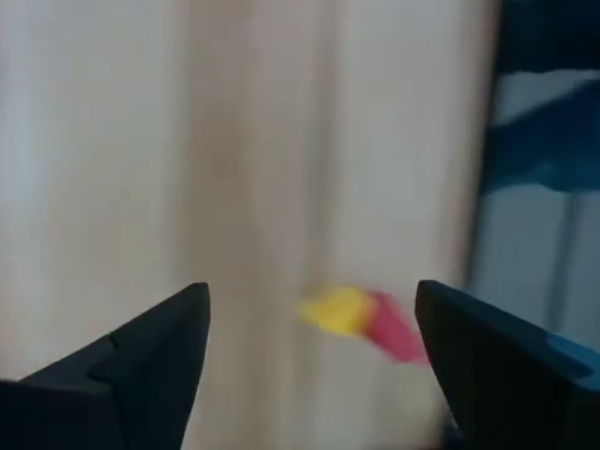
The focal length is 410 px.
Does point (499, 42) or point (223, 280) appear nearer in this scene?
point (223, 280)

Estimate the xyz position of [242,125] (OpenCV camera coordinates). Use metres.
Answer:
(-0.035, -0.061, 0.248)

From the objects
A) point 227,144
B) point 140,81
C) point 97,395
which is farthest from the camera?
point 227,144

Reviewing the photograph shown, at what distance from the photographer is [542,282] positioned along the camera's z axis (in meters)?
0.408

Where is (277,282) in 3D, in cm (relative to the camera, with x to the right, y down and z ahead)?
(-1.5, 3.9, 27.7)

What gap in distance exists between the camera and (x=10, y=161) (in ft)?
0.650

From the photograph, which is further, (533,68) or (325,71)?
(533,68)

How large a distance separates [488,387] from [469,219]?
289 millimetres

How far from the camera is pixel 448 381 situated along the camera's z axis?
3.64 inches

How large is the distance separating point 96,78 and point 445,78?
0.787 feet

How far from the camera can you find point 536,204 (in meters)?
0.377

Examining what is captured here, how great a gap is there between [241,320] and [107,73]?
0.551ft

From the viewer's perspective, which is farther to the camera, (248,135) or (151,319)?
(248,135)

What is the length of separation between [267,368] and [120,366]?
0.779 ft

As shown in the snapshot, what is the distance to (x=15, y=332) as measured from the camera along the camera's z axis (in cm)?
21.1

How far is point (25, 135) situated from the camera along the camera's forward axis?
19.9cm

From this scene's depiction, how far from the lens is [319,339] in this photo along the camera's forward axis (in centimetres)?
29.9

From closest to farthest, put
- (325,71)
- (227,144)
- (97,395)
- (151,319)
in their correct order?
(97,395) → (151,319) → (227,144) → (325,71)

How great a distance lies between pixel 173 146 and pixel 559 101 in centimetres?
31.3

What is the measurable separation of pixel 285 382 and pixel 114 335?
24.1cm

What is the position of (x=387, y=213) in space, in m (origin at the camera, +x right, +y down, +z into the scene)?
(0.064, -0.008, 0.307)

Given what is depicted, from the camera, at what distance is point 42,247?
0.210 m

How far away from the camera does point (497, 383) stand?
76 mm
